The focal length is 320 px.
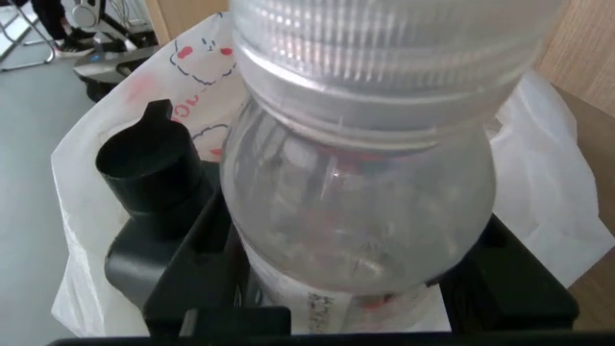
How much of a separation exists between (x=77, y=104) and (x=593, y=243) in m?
1.886

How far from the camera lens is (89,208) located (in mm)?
154

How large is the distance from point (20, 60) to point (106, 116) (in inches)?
91.87

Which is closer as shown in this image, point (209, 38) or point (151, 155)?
point (151, 155)

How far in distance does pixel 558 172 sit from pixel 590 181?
0.64 inches

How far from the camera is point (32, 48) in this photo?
191.6 centimetres

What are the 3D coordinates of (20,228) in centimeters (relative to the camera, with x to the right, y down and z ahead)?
(-94.1, 18.4, 102.2)

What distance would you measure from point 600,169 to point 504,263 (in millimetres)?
285

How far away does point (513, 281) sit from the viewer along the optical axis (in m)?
0.069

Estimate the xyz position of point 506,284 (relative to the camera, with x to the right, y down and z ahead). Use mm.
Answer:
(44, 25, 69)

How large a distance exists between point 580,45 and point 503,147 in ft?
0.686

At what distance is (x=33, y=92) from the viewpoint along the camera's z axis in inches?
62.36

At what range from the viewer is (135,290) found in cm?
12.0

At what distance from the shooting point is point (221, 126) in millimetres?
260

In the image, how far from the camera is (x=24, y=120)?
55.94 inches

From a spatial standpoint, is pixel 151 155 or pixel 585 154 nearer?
pixel 151 155

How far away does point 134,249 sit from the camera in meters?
0.116

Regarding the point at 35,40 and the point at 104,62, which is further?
the point at 35,40

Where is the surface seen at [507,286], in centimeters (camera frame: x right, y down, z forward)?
(4.4, 2.5, 6.8)

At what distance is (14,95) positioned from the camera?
5.156 ft

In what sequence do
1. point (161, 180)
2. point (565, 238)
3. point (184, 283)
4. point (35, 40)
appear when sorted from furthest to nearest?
1. point (35, 40)
2. point (565, 238)
3. point (161, 180)
4. point (184, 283)

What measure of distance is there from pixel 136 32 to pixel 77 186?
1.777 m

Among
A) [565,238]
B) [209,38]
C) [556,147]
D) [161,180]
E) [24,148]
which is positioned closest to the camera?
[161,180]
